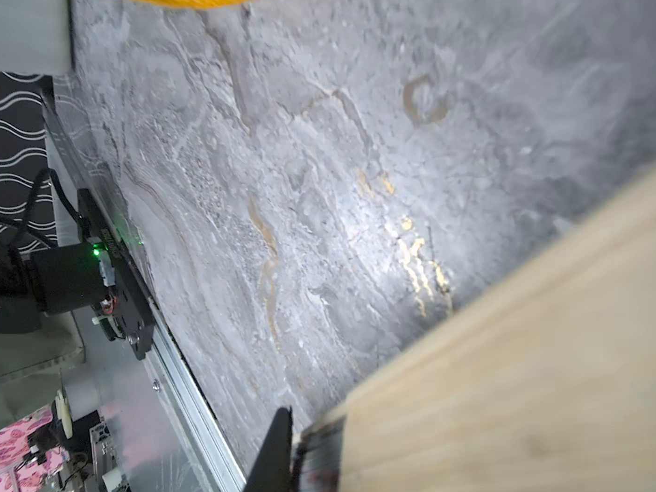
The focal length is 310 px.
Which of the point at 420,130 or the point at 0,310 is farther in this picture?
the point at 0,310

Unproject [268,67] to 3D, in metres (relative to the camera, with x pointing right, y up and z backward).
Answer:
(-0.025, 0.069, -0.130)

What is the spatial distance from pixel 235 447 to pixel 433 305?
7.92 inches

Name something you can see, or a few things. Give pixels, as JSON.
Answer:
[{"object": "tan folding fan", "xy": [561, 386]}]

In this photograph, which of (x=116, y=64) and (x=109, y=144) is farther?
(x=109, y=144)

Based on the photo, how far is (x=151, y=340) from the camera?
30.8 cm

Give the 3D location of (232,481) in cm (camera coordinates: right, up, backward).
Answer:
(-7.3, -16.8, -23.6)

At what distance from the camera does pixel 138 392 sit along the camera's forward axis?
37.1 centimetres

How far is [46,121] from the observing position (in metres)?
0.46

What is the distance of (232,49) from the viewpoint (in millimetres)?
142

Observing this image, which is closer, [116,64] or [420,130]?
[420,130]

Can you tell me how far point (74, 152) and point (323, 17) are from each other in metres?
0.42

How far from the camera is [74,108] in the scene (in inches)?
13.68

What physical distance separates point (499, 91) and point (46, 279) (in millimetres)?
384

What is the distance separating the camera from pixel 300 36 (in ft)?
0.38

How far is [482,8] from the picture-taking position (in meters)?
0.08

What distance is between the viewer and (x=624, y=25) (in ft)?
0.21

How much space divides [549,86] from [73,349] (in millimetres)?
827
